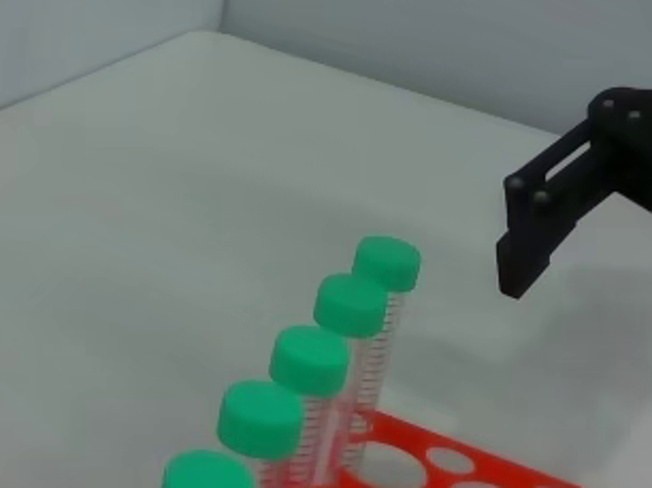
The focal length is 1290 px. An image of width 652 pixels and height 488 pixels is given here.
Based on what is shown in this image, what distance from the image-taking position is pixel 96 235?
0.647 metres

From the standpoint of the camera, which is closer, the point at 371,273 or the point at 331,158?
the point at 371,273

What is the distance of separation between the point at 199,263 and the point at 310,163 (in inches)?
6.68

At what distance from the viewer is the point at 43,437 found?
48.2 centimetres

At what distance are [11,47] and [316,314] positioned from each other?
1.401ft

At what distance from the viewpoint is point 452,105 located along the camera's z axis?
0.956 m

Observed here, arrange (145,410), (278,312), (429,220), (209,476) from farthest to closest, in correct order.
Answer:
(429,220) > (278,312) > (145,410) > (209,476)

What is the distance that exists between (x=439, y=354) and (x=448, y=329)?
1.16 inches

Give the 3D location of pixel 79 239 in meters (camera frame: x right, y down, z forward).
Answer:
(-0.122, -0.002, 0.638)

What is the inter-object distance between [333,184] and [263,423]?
467 millimetres

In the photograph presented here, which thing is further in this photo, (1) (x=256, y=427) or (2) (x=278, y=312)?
(2) (x=278, y=312)

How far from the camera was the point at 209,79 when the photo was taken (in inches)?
35.22

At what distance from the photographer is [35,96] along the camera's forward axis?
0.795m

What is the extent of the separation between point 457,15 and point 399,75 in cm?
6.1

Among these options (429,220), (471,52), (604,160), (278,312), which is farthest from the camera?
(471,52)

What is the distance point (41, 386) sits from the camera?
51.3 centimetres

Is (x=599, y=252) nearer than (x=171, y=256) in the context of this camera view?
No

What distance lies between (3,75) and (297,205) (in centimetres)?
18.7

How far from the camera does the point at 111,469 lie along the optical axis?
47.4cm

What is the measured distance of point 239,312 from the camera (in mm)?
606

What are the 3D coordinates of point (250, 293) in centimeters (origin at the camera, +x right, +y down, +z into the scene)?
(-3.6, 2.4, 62.5)

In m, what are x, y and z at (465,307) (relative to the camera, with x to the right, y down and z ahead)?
(0.070, 0.032, 0.661)

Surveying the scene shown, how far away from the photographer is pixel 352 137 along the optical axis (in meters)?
0.853
